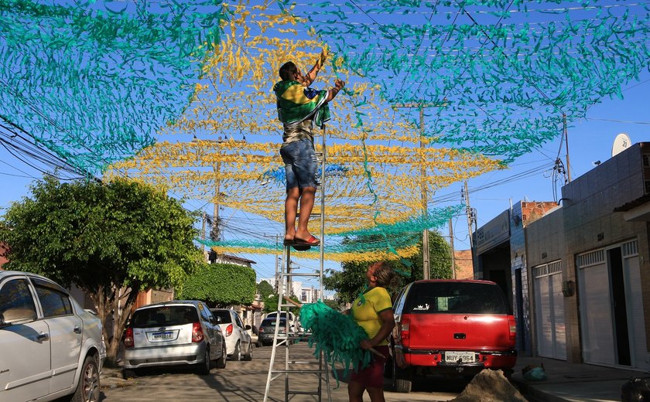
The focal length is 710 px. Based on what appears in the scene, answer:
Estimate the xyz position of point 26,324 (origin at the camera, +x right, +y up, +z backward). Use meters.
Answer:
(-3.01, -1.25, -7.16)

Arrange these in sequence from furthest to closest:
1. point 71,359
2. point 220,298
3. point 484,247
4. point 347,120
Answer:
point 220,298, point 484,247, point 347,120, point 71,359

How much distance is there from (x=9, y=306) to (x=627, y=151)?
12214 millimetres

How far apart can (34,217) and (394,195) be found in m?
8.77

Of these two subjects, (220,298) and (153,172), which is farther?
(220,298)

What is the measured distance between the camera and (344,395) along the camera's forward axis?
11.1m

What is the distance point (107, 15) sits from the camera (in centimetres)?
768

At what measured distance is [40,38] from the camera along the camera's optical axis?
8.21 meters

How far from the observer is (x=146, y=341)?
48.9 ft

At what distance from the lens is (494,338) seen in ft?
37.0

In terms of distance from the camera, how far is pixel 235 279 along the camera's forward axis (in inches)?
1945

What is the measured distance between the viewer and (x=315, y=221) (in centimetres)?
2092

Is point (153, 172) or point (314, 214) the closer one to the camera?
point (314, 214)

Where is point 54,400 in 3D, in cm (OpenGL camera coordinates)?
(-314, -231, -824)

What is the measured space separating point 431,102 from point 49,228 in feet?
33.5

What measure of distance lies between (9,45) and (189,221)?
10989 mm

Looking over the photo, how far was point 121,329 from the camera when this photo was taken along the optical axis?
64.2 ft

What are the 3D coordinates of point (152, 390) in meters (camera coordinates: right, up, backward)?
(-2.95, -3.26, -12.17)

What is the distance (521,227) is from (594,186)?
713cm

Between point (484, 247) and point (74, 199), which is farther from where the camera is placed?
point (484, 247)

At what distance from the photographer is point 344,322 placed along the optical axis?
6230mm

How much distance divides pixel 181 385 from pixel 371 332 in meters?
7.65

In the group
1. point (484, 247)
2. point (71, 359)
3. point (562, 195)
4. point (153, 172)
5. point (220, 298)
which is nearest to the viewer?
point (71, 359)
